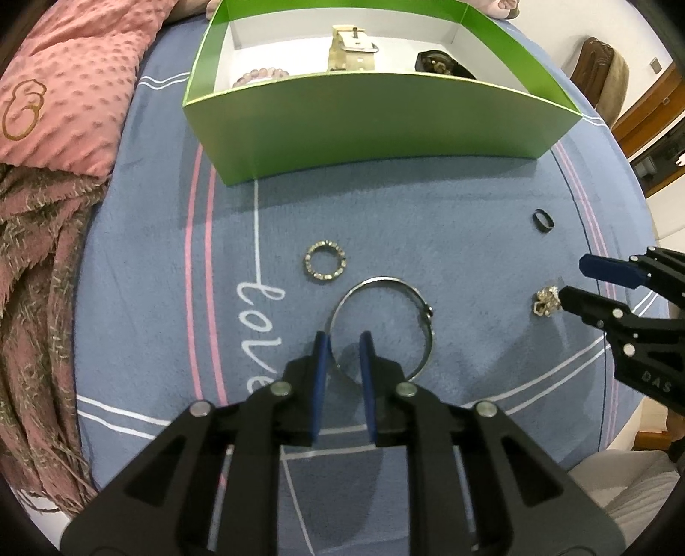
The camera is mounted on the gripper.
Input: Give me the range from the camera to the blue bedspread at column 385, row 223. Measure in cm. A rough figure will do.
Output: 16 cm
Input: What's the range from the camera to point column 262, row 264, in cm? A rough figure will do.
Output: 14 cm
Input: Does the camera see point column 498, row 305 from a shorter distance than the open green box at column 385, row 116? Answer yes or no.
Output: no
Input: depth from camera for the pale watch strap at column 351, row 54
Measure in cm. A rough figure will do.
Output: 12 cm
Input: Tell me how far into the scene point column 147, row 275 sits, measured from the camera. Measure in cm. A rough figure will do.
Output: 13 cm
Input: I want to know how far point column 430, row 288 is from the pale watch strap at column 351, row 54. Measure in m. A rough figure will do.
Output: 0.16 m
